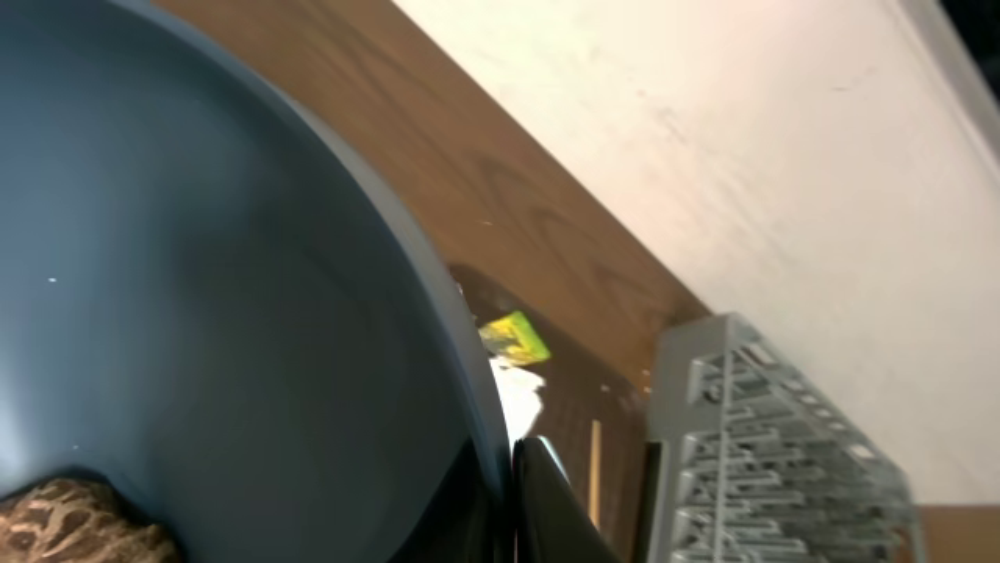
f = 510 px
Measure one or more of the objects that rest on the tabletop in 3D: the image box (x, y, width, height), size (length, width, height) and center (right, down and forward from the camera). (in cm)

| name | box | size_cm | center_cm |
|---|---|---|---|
| yellow green packet | [480, 311, 72, 55] | [6.4, 5.2, 2.4] | [1.2, 5.8, 49.0] |

